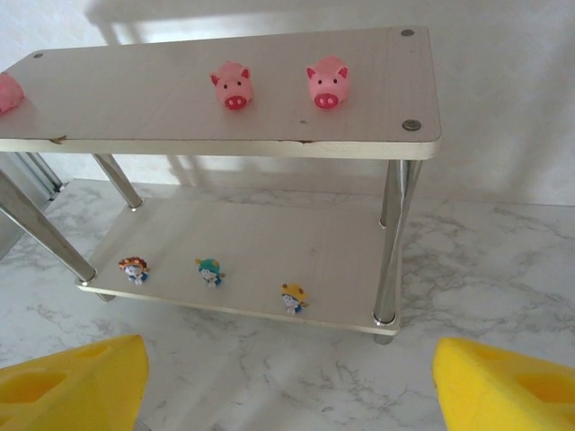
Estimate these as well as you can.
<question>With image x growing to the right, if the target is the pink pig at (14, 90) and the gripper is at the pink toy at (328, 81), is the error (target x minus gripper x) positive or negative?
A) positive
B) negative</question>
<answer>B</answer>
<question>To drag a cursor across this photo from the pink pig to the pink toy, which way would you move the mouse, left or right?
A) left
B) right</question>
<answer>B</answer>
